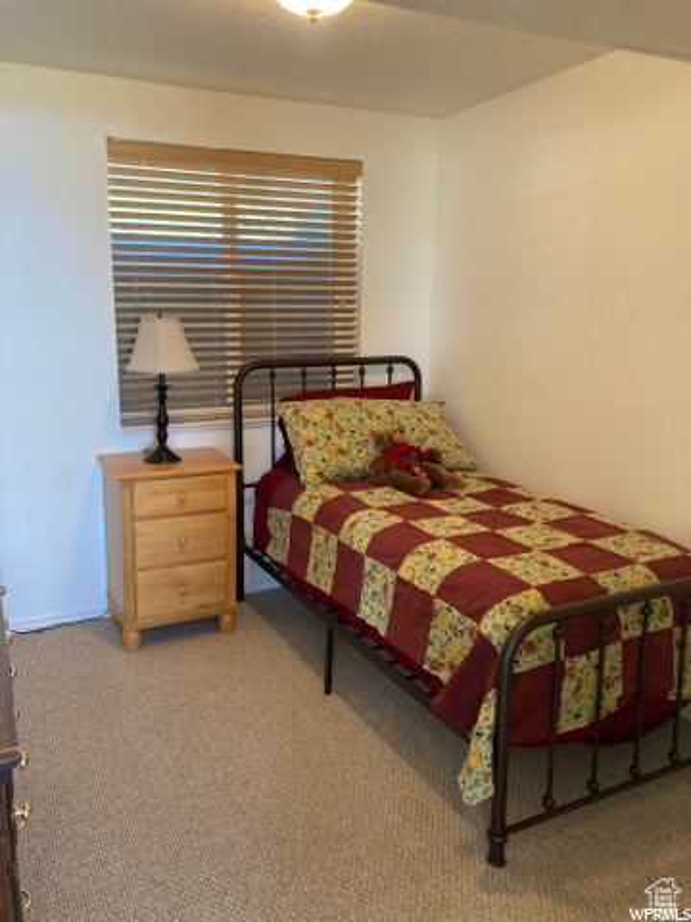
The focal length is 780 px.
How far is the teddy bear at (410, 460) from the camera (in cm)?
319.5
